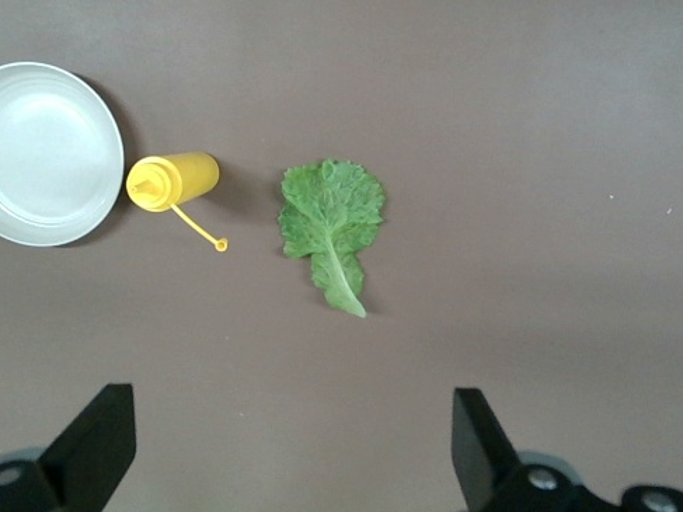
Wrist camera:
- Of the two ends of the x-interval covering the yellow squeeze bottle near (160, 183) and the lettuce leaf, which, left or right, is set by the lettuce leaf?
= right
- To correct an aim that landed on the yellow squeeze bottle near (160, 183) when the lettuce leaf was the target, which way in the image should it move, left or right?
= right
